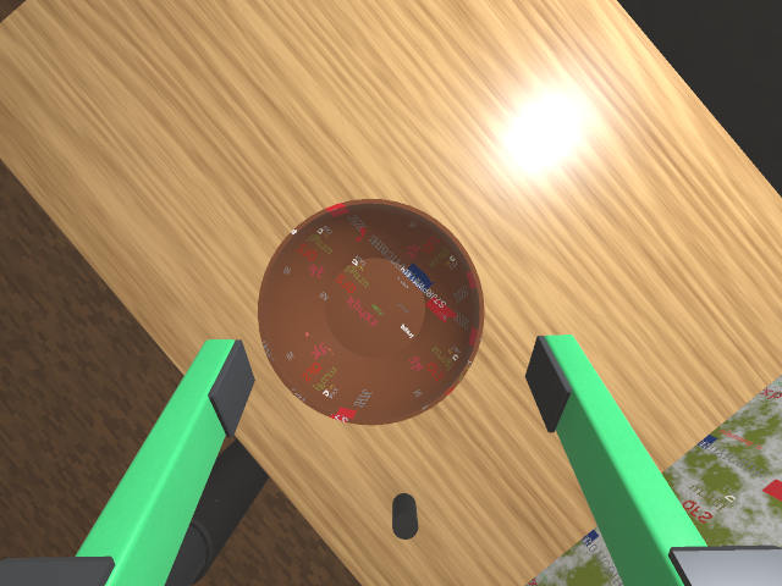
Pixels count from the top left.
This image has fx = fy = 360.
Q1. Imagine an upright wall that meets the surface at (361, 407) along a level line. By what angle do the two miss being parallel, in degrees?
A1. 19

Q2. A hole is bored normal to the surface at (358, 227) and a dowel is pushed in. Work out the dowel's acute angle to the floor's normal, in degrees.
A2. 57

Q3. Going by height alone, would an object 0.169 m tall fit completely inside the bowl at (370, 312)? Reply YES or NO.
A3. NO

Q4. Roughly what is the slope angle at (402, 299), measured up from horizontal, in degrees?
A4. 0

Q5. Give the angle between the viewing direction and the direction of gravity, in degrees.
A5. 1

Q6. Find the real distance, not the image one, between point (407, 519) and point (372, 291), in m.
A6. 0.256

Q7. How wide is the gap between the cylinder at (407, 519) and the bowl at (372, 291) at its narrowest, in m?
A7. 0.121

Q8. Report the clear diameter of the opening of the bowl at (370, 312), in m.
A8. 0.211

